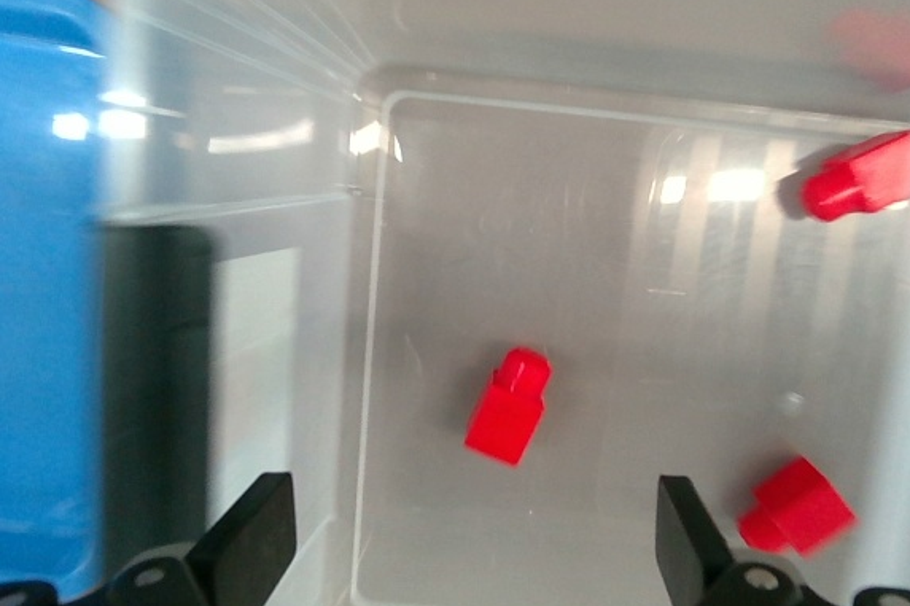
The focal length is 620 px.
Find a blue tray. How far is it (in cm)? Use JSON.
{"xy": [40, 288], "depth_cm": 35.1}
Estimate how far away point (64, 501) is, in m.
0.370
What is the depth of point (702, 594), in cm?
11.2
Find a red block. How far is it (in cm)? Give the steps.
Position in the image: (509, 404)
Endpoints: (488, 457), (536, 352)
Size in pixels = √((536 - 488)² + (457 - 352)²) = 115 px
Real size ≈ 6.1 cm
Distance from the camera = focal length × real size / size in pixels = 620 × 6.1 / 115 = 32.9 cm
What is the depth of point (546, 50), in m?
0.294
